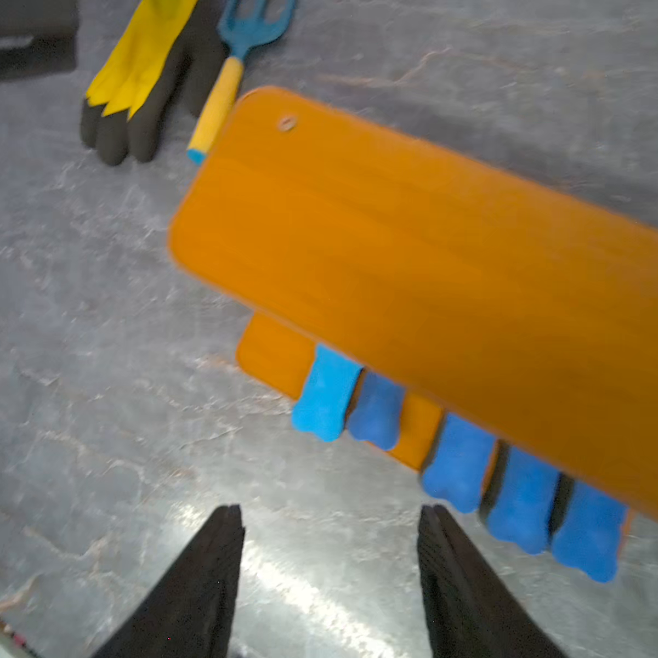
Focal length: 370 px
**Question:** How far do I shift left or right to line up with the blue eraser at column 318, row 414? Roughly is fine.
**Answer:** 7 mm left.

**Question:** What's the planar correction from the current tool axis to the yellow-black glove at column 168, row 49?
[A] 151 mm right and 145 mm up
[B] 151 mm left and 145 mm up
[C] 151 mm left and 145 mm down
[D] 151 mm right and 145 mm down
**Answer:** B

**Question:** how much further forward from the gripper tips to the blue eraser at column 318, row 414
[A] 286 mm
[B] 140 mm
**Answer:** B

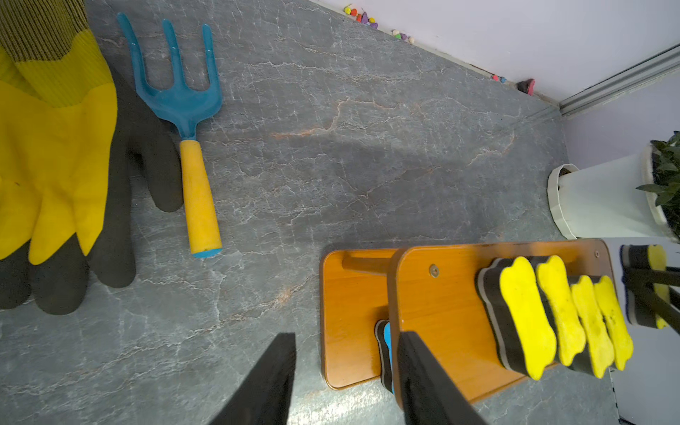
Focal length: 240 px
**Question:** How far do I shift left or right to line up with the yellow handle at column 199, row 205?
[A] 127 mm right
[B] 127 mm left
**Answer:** B

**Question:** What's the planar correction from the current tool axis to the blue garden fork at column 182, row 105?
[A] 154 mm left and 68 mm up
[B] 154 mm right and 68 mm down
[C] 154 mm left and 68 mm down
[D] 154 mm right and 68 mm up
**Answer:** A

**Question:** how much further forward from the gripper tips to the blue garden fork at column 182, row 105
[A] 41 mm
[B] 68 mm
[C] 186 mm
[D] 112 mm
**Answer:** C

